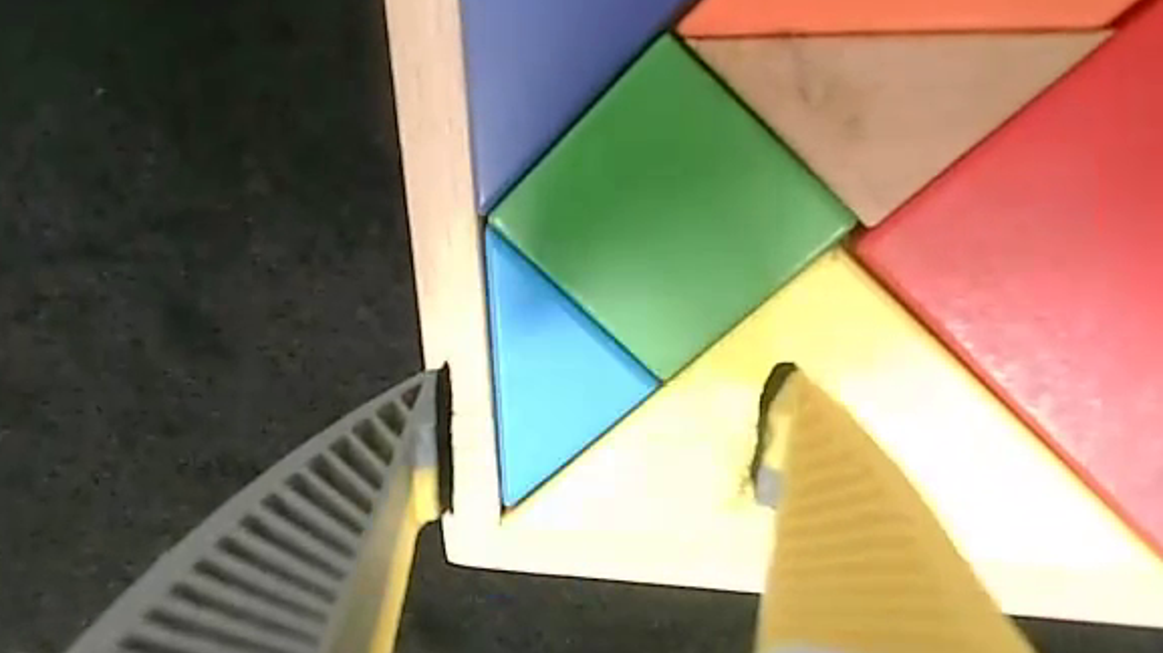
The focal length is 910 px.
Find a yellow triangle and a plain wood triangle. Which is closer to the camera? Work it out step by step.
Yellow triangle: at (720, 496), depth ≈ 14.4 cm
Plain wood triangle: at (891, 99), depth ≈ 11.6 cm
Compare the depths: 11.6 < 14.4
Answer: plain wood triangle
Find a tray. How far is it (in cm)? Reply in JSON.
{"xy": [406, 89], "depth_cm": 12.9}
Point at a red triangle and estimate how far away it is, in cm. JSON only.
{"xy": [1043, 293], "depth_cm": 12.1}
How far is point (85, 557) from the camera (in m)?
0.184
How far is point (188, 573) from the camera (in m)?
0.088
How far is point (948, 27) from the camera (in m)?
0.112
